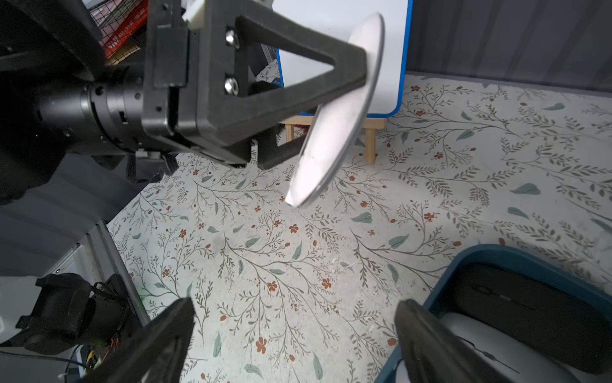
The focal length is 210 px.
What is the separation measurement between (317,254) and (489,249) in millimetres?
215

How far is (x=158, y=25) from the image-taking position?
0.325 feet

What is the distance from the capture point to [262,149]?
0.554ft

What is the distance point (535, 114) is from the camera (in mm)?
357

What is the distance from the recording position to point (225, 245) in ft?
1.37

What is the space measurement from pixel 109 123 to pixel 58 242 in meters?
0.65

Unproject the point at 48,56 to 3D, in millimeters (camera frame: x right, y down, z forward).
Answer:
(-130, -64, 111)

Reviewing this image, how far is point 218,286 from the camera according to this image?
0.38 m

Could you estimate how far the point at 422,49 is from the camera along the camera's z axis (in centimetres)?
49.1

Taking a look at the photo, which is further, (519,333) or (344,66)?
(519,333)

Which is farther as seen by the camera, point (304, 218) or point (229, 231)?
point (229, 231)

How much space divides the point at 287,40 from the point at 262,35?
0.043 feet

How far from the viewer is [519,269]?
22.4cm

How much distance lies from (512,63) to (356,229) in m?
0.43

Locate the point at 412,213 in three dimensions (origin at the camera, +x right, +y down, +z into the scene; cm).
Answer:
(18.2, 3.7, 33.6)

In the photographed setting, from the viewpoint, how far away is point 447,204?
0.33m

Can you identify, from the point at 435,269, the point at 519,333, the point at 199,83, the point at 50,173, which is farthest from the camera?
the point at 435,269
